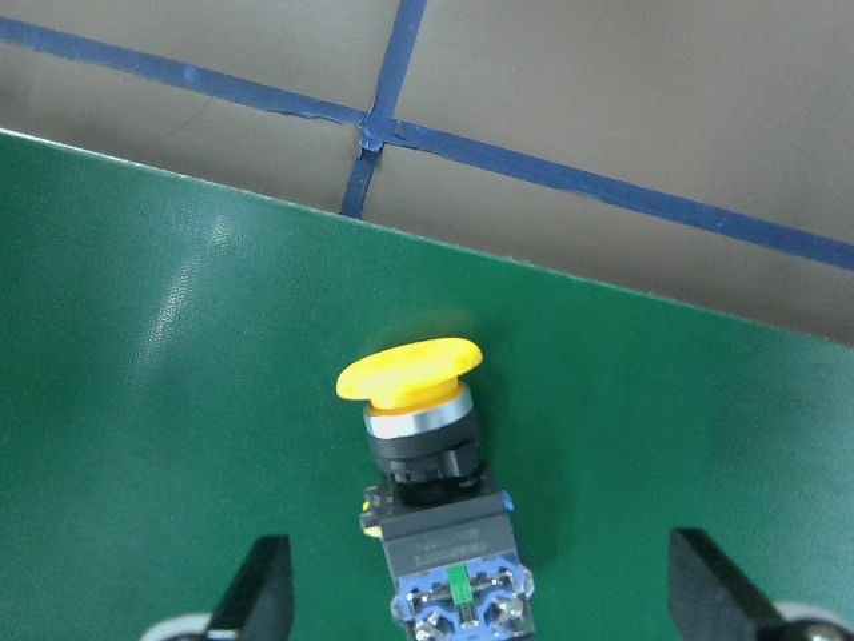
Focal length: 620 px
In the photo, does the yellow button at (410, 377) appear to the left of the hand? yes
Tell me how much farther the gripper must advance to line up with the yellow button at (410, 377). Measure in millimeters. Approximately 9 mm.
